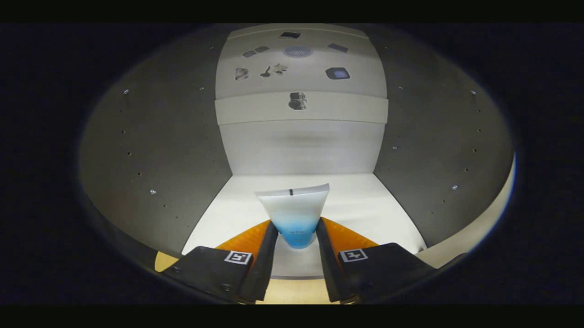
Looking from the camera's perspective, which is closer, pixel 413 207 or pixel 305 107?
pixel 413 207

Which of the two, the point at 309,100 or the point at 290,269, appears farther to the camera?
the point at 309,100

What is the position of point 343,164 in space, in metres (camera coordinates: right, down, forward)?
(0.122, 0.000, 0.342)

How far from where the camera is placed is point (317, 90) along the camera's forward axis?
26.4 cm

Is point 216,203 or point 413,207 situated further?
point 216,203

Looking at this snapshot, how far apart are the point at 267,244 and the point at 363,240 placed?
0.225 ft

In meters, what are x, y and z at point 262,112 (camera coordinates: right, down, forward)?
(-0.060, -0.123, 0.290)

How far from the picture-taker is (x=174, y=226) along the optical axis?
15.0 centimetres

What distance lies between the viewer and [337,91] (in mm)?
261

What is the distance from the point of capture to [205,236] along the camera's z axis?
0.182m

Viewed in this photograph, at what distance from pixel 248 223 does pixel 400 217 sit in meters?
0.255

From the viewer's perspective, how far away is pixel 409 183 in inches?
7.91

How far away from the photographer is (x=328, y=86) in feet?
0.848

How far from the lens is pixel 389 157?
0.274 metres

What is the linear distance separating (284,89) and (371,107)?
0.608 feet

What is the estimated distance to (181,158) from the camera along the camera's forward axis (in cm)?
19.3

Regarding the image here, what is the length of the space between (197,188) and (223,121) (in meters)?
0.174

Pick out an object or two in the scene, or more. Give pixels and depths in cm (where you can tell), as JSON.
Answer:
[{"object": "white cross strip", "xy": [347, 108], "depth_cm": 27.4}, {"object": "open cabinet", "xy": [159, 150]}, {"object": "cabinet floor", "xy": [361, 205], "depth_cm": 23.8}, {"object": "soft tube", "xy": [293, 205]}]
